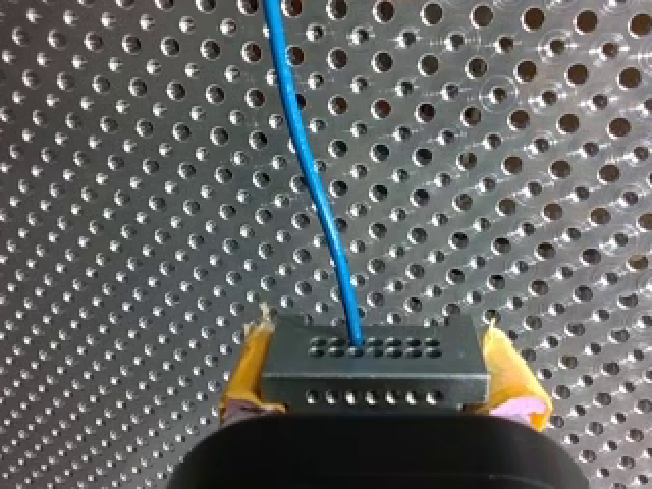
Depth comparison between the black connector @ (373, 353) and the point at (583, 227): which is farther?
I think the point at (583, 227).

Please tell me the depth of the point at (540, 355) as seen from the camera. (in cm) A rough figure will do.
That's 31 cm.

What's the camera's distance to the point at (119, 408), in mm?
Its depth is about 419 mm.

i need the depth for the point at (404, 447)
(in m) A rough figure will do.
Maybe 0.08 m.

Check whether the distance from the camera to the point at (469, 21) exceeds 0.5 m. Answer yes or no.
No

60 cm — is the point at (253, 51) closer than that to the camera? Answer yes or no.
Yes

